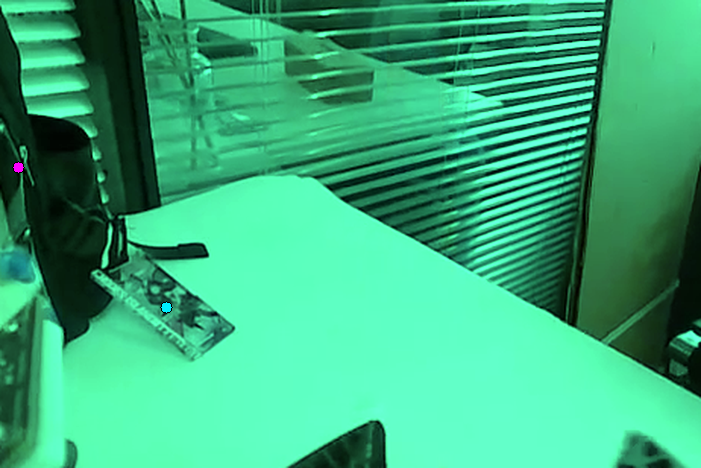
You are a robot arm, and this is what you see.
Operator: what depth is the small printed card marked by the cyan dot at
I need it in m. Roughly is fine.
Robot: ~0.52 metres
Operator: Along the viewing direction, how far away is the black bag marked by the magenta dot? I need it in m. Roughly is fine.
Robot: ~0.42 metres
